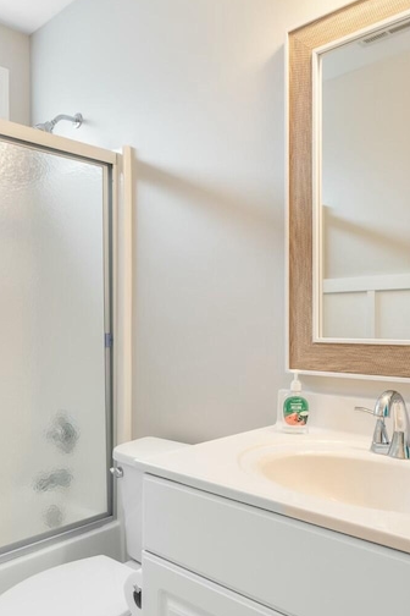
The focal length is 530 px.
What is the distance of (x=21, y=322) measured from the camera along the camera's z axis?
178cm

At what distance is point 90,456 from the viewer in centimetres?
191

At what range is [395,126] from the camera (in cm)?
122

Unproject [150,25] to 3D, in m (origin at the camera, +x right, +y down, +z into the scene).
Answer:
(-0.18, -0.96, 1.85)

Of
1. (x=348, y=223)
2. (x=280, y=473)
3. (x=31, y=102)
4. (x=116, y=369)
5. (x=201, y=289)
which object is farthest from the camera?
(x=31, y=102)

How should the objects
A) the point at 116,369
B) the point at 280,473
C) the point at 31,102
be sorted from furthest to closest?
the point at 31,102 → the point at 116,369 → the point at 280,473

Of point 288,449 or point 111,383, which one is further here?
point 111,383

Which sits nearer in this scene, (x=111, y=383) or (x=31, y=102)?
(x=111, y=383)

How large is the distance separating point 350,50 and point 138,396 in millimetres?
1261

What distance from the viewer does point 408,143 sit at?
1.20 meters

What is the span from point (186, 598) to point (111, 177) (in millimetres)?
1504

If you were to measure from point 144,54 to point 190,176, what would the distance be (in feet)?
1.69

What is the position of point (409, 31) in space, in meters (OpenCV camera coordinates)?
(0.45, -0.60, 1.19)

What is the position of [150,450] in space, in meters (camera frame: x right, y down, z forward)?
(-0.17, 0.45, 1.63)

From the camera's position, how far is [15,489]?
1.71 meters

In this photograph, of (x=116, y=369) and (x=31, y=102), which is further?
(x=31, y=102)

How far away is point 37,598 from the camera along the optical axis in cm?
129

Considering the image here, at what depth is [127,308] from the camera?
1.92 meters

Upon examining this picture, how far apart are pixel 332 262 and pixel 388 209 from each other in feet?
0.59

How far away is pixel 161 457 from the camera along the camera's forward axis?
1.01 m

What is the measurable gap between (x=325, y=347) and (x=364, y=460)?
1.07 feet

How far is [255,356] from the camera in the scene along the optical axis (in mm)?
1498

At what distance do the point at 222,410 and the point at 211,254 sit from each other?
48cm
